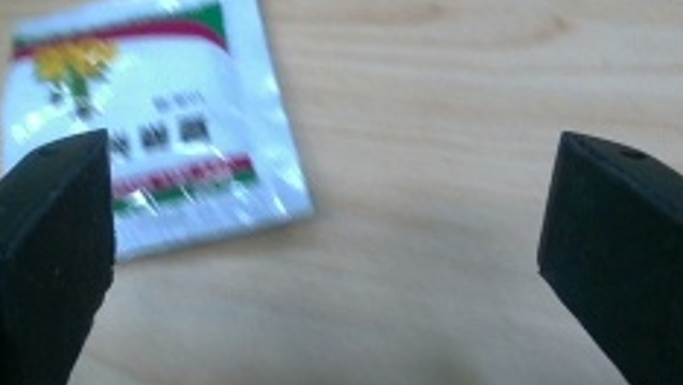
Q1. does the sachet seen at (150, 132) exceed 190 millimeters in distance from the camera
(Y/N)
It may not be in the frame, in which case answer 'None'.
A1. N.

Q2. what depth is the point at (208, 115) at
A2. About 144 millimeters.

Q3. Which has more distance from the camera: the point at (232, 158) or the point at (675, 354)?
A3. The point at (232, 158).

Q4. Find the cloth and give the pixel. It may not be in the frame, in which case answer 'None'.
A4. None

